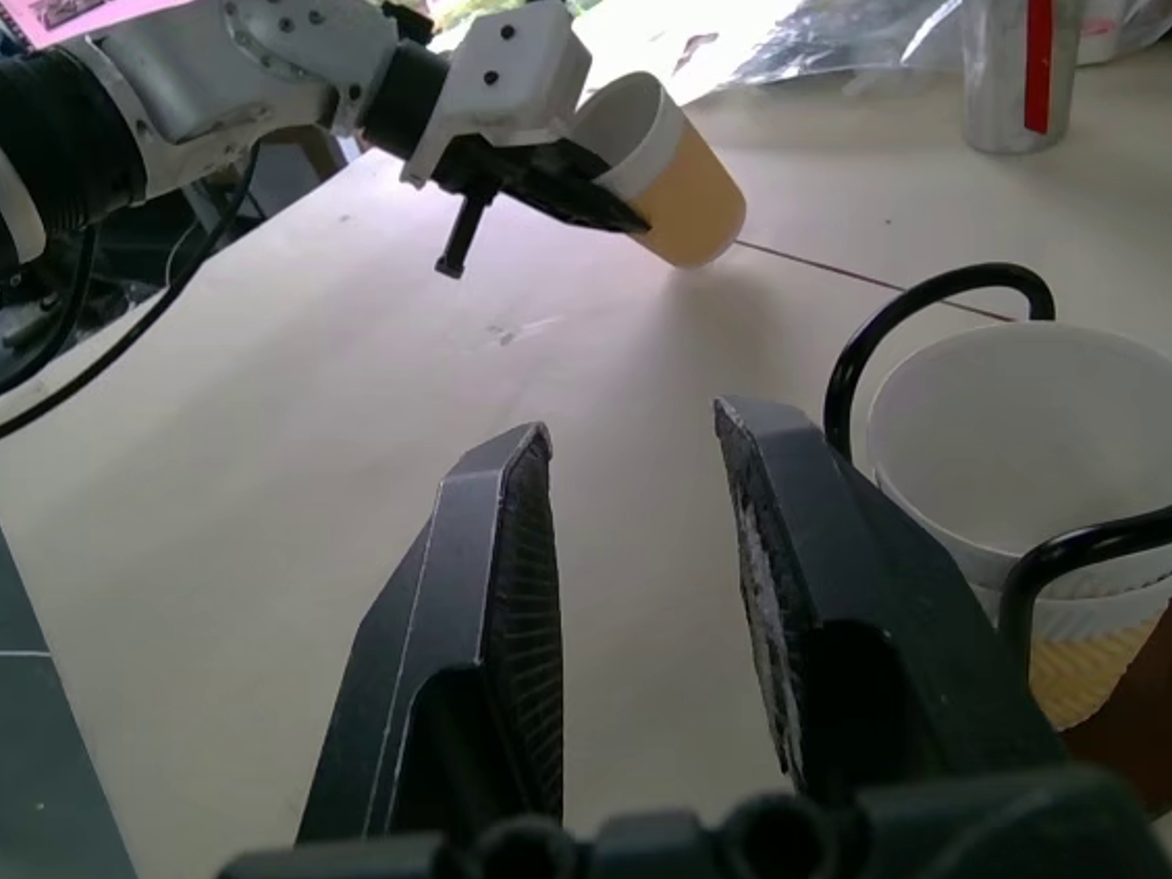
> What size is the cup at column 666, row 171 along its longest edge (metres)?
0.105
